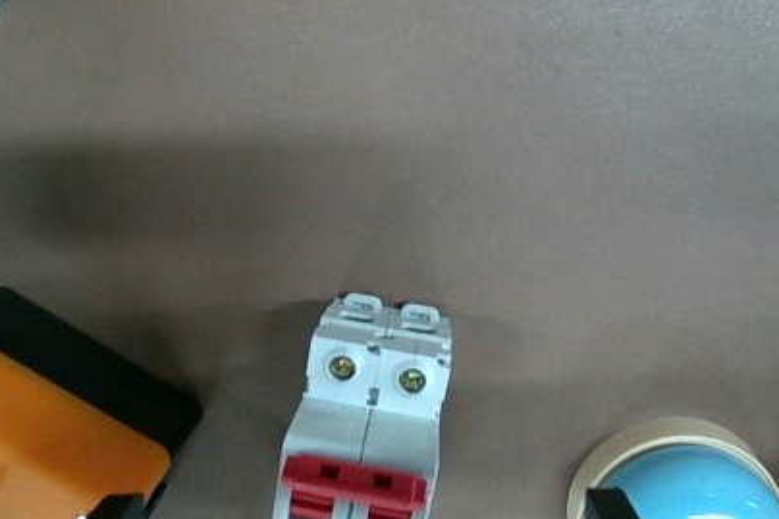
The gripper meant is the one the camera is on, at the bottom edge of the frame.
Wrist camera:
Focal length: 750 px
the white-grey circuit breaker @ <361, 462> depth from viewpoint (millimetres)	168
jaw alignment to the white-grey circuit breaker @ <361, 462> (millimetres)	left: 1 / up: 7
